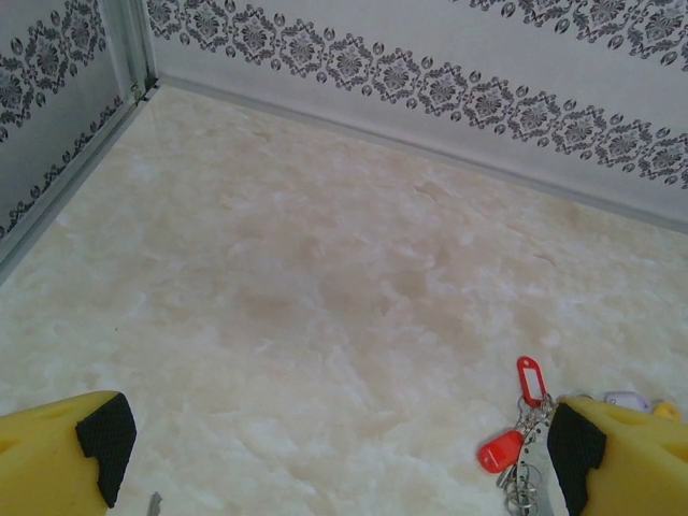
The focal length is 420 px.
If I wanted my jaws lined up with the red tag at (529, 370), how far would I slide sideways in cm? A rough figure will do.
right 18 cm

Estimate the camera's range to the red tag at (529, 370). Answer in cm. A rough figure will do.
40 cm

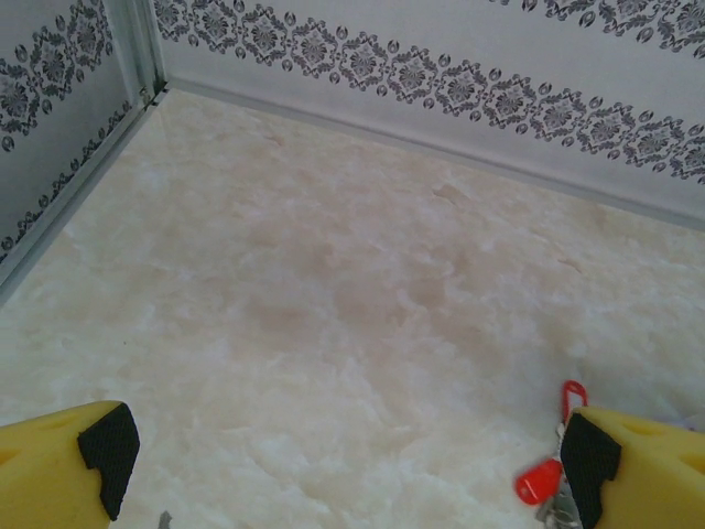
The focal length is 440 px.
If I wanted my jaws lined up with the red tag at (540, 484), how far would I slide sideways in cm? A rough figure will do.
right 15 cm

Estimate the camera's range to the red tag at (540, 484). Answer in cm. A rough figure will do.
34 cm

